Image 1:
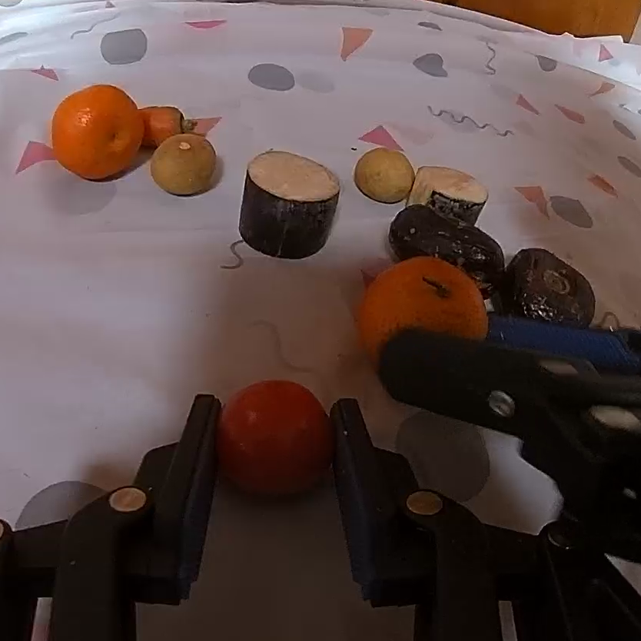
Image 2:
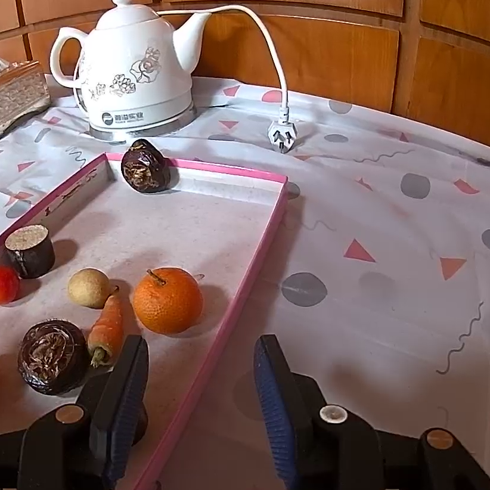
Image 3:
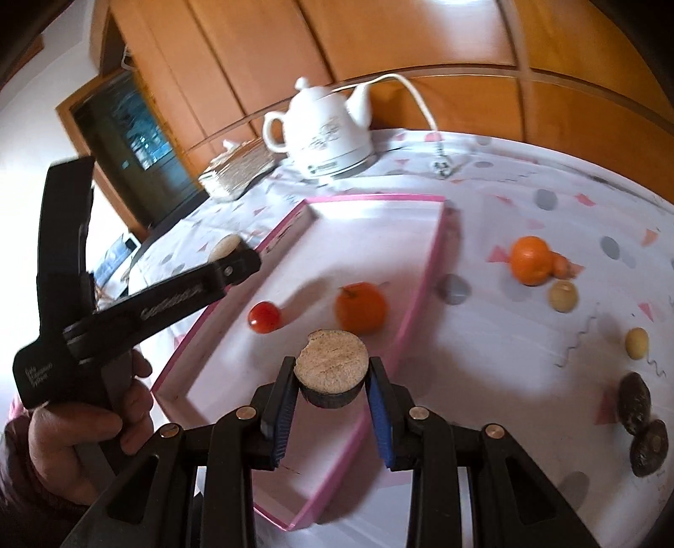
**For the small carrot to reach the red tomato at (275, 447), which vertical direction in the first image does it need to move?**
down

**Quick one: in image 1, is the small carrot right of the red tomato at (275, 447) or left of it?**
left

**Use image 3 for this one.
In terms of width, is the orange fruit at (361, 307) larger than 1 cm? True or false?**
true

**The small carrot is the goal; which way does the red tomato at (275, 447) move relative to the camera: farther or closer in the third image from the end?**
farther

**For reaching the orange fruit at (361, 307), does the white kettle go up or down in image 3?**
down

